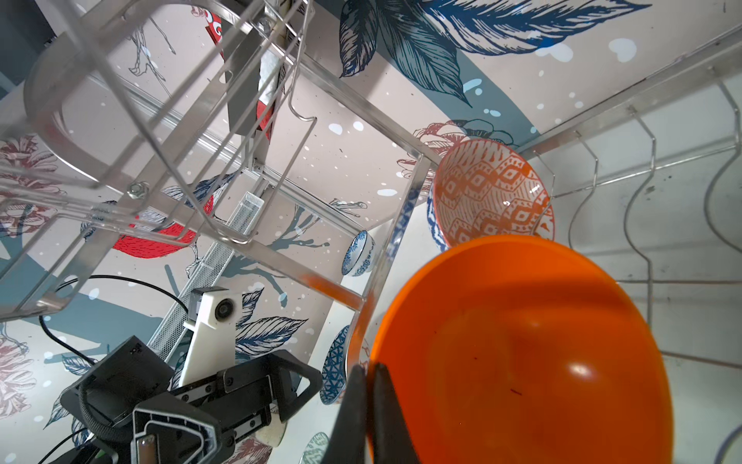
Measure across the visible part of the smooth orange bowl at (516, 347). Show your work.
Physical size ≈ 10.3 cm
Opposite edges: (372, 349), (657, 349)
Apparent size = 657 - 372 = 285 px
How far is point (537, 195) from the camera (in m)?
0.235
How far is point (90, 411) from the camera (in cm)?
24.6
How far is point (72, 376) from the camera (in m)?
0.585
